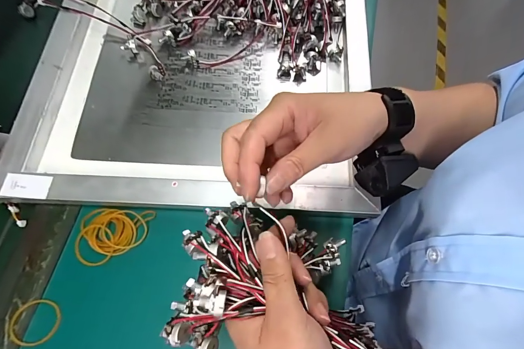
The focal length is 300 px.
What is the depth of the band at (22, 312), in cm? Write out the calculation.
Opposite edges: (6, 323), (60, 323)
Real size ≈ 5.3 cm
Apparent size = 60 − 6 = 54 px
Distance = focal length × real size / apparent size = 300 × 5.3 / 54 = 29.4 cm
